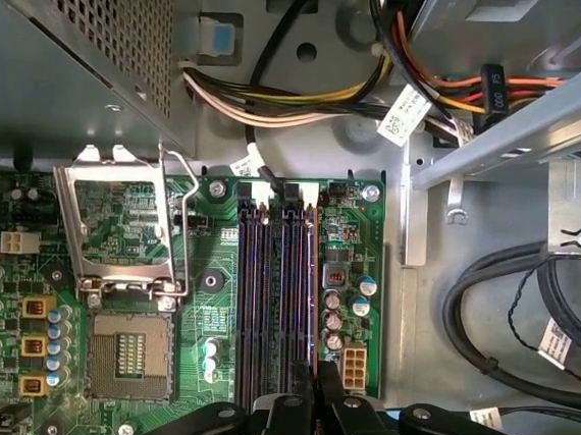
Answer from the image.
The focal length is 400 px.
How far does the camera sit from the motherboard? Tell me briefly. Looks like 0.190 m.
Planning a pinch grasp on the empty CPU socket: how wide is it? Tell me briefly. 0.039 m, roughly.
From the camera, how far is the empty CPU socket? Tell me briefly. Estimated at 0.191 m.
